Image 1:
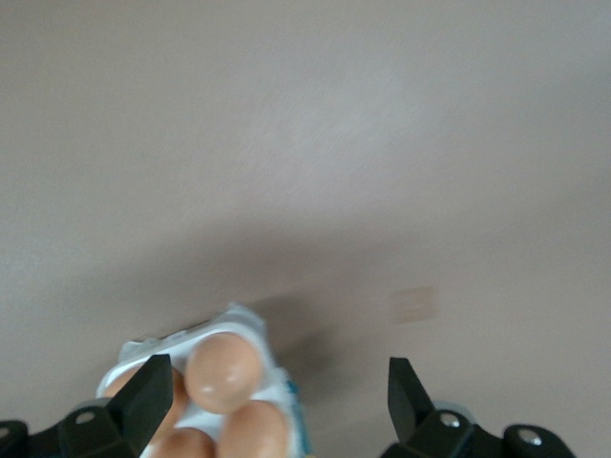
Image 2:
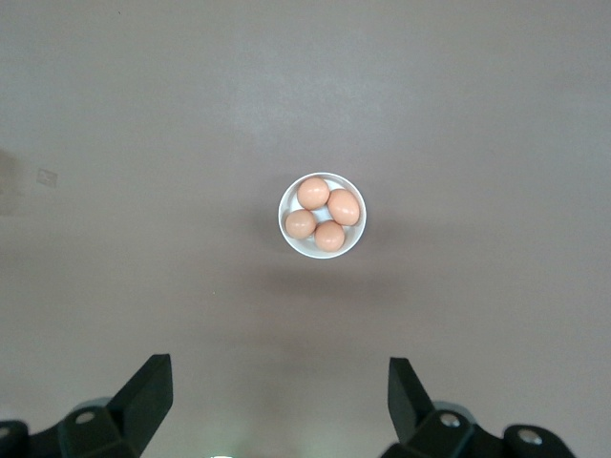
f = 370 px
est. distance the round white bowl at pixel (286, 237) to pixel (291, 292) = 0.105 meters
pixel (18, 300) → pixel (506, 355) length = 0.796 meters
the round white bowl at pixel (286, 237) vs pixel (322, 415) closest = the round white bowl at pixel (286, 237)
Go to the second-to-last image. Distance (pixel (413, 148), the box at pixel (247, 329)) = 0.156 meters
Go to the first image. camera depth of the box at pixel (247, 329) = 0.223 meters
